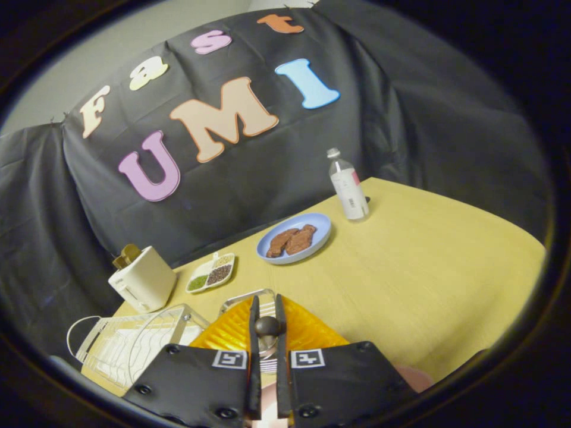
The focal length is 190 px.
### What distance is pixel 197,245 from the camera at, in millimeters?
821 millimeters

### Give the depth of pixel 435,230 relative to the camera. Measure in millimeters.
288 millimeters

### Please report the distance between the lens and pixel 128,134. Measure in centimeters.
61.7 centimeters

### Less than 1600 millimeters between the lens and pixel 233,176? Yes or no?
Yes

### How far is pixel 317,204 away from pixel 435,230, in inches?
16.2 inches

